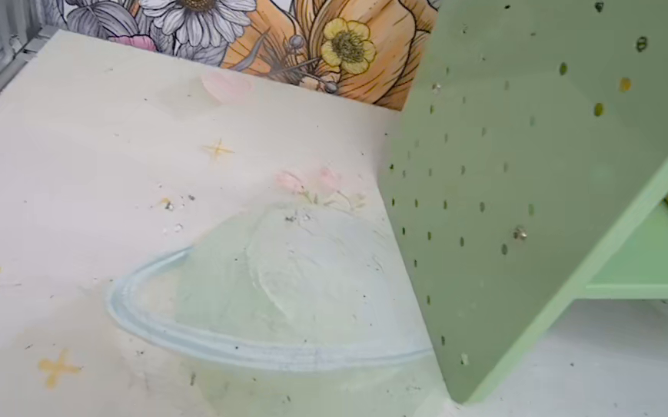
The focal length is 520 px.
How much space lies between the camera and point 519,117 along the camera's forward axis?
0.290 m

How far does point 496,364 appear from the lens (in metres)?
0.309

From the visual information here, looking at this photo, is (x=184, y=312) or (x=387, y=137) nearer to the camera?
(x=184, y=312)

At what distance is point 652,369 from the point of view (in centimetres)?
41.5

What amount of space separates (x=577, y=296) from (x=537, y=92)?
0.315 feet

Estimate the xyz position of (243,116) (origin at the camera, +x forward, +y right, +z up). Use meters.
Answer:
(0.493, -0.090, 0.085)

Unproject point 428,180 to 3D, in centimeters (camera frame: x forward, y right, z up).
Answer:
(38.5, 6.6, 2.0)

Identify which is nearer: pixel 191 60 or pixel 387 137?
pixel 387 137

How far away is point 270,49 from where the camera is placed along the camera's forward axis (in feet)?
1.826

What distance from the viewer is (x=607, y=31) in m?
0.233

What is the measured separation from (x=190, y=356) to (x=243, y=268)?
76 mm

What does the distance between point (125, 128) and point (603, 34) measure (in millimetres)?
366

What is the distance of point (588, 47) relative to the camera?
243mm

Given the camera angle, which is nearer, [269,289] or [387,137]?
[269,289]

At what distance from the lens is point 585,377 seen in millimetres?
393

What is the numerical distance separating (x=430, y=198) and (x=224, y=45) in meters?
0.304

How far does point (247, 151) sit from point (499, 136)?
23.2cm

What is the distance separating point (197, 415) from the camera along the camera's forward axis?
11.77 inches

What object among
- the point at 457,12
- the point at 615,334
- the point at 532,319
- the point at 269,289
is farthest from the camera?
the point at 615,334

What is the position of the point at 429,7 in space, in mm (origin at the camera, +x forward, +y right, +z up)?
(519, 92, 188)

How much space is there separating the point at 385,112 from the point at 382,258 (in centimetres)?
19.4

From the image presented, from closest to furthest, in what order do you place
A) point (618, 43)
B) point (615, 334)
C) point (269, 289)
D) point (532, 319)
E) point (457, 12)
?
point (618, 43) → point (532, 319) → point (457, 12) → point (269, 289) → point (615, 334)

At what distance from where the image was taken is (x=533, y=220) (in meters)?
0.278
